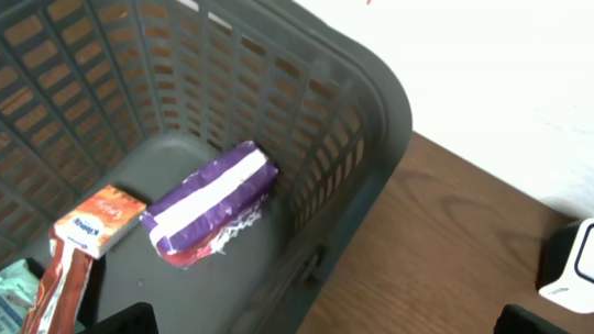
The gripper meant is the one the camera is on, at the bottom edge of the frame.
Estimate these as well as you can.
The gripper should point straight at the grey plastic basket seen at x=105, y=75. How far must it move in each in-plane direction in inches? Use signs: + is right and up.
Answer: [-8, +1]
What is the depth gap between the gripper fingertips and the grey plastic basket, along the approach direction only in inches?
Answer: 11
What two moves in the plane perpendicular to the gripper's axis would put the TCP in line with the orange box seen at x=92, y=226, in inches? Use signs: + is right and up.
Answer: [-9, -5]
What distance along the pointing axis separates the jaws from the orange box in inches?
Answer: 10
